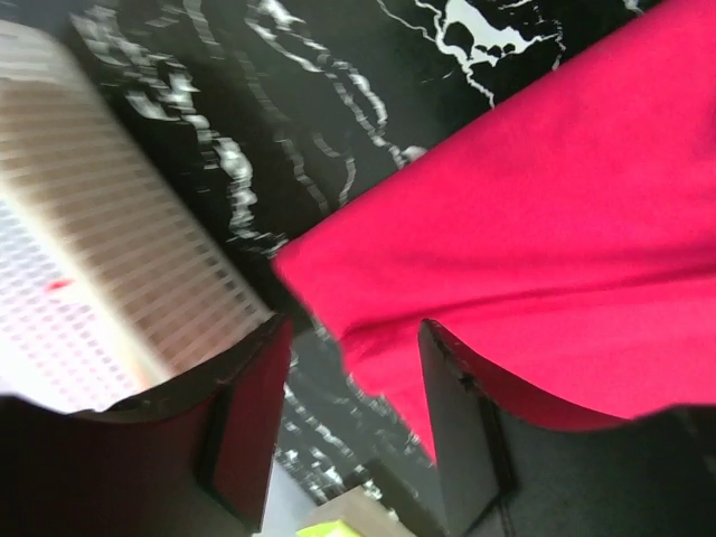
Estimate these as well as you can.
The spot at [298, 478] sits 44.7cm from the camera.
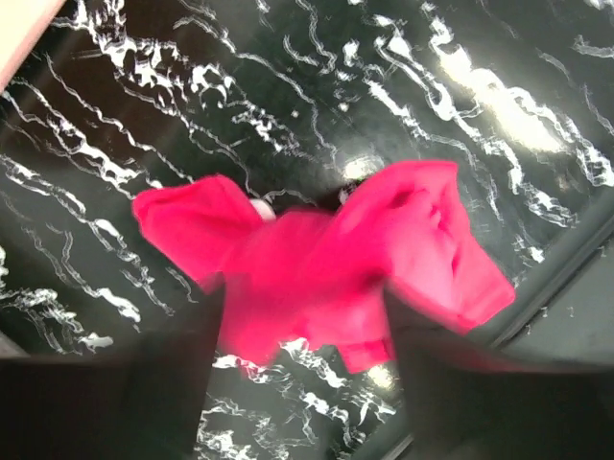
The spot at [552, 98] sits 37.0cm from the camera.
